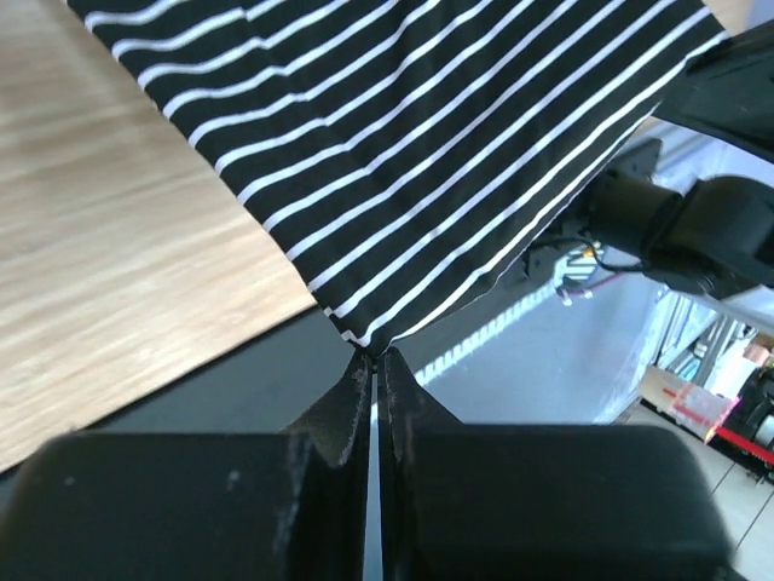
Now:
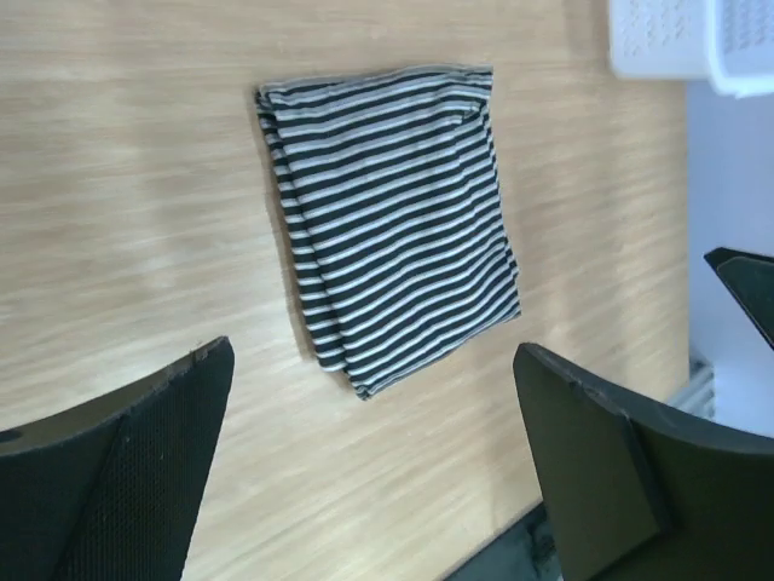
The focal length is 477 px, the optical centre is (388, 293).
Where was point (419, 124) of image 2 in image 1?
out of view
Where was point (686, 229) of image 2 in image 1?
out of view
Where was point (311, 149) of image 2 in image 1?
out of view
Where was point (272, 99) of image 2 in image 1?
out of view
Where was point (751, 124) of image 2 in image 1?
out of view
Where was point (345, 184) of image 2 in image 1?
out of view
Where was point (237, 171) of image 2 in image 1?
out of view
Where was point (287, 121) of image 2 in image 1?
out of view
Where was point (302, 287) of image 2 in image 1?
out of view
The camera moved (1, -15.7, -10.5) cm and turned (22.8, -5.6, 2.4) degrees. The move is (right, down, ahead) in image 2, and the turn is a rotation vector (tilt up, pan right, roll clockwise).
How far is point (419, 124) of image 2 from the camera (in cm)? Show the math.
In image 1: out of view, so can't triangulate
Depth ≈ 30.7 cm
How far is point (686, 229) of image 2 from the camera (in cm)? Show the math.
In image 1: out of view, so can't triangulate
Depth ≈ 58.6 cm
